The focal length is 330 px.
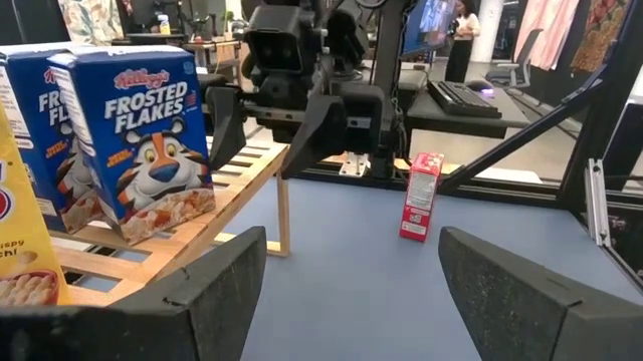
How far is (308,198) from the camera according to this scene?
0.632 m

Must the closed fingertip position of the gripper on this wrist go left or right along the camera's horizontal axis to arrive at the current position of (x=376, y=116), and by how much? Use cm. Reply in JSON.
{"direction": "right", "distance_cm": 3.3}

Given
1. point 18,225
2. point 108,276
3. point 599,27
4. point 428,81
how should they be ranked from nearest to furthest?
1. point 18,225
2. point 108,276
3. point 428,81
4. point 599,27

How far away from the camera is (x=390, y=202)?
62.4 cm

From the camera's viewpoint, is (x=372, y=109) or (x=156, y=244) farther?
(x=372, y=109)

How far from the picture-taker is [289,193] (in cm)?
64.8

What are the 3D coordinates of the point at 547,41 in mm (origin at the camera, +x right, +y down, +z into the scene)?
(2930, -1873, 4239)

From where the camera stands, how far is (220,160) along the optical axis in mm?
263

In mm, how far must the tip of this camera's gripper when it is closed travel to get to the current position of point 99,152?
170

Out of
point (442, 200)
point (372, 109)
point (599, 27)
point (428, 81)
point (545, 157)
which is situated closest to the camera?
point (372, 109)

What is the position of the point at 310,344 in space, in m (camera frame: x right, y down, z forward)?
(-0.014, 0.172, 0.347)

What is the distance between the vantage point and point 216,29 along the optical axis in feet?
16.083

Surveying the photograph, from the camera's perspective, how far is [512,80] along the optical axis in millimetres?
4453

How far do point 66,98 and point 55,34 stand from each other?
584.4 centimetres

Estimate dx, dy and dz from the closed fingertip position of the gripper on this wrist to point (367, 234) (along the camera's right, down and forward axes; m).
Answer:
(0.059, 0.063, 0.419)

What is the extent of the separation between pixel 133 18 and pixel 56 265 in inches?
173.63

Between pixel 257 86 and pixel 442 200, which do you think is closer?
pixel 257 86

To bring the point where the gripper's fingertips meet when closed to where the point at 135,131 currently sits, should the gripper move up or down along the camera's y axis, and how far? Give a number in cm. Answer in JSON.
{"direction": "up", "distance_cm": 5.2}

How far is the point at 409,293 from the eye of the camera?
1.362ft

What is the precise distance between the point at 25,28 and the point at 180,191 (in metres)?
5.657

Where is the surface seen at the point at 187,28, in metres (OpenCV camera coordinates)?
(-1.796, -2.036, 4.234)

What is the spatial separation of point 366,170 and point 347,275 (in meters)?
0.306

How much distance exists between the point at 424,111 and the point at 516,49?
185.98 inches

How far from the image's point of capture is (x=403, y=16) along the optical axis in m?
0.548

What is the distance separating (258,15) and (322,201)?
403 mm

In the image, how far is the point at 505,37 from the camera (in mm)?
4837

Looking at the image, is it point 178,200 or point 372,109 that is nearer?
point 178,200
